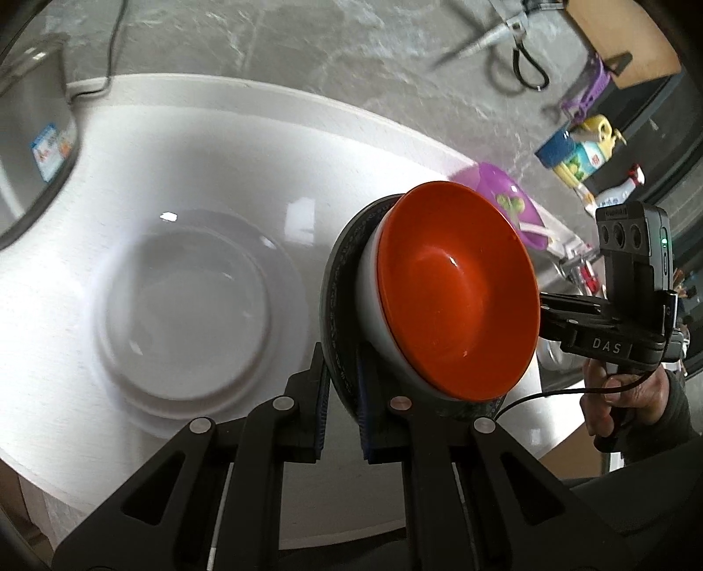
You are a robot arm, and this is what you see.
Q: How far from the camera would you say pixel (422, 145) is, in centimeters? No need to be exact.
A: I'd say 51 centimeters.
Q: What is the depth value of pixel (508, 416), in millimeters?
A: 363 millimeters, roughly.
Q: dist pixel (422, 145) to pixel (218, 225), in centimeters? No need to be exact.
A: About 45 centimeters, straight-line.
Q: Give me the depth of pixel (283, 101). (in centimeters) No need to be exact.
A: Its depth is about 40 centimeters.
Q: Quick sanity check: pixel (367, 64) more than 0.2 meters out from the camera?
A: yes
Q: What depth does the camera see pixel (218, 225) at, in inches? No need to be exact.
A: Its depth is about 11 inches.
